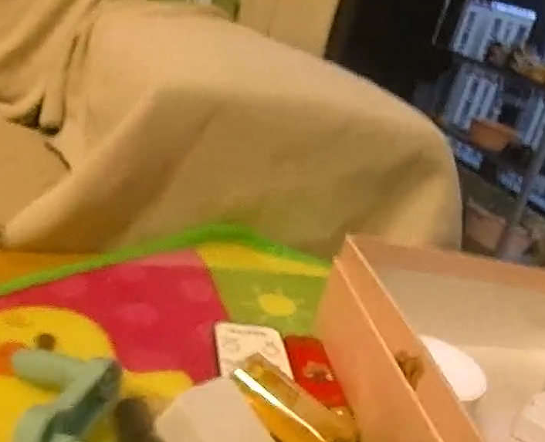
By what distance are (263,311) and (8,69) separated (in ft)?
2.297

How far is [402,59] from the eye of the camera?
1.005 metres

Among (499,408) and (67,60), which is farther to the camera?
(67,60)

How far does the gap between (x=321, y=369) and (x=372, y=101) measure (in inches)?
9.78

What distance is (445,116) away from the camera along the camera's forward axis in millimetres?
2754

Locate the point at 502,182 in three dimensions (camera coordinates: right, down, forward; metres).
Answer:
(1.024, -0.198, 2.467)

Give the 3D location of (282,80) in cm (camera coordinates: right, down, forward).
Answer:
(0.6, -10.5, 42.1)

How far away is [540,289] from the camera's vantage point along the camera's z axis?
362 millimetres

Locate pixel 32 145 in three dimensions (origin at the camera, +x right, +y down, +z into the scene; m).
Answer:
(-0.333, -0.114, 0.751)

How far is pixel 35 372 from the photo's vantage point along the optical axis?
0.779 ft

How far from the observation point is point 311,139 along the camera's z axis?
41.7 centimetres

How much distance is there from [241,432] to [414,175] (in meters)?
0.303

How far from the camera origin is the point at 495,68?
2224mm

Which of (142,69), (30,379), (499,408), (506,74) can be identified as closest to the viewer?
(30,379)

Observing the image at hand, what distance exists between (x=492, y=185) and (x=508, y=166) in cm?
37.3

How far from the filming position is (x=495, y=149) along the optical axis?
223.9cm

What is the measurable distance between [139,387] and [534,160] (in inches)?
80.59

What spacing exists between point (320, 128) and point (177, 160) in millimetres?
105

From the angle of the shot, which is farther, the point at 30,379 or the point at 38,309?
the point at 38,309

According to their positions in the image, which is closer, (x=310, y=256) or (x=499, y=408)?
(x=499, y=408)

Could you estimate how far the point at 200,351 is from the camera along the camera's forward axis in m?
0.302

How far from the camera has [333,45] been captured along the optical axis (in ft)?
2.477

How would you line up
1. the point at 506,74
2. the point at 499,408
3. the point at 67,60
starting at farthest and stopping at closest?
the point at 506,74 > the point at 67,60 > the point at 499,408
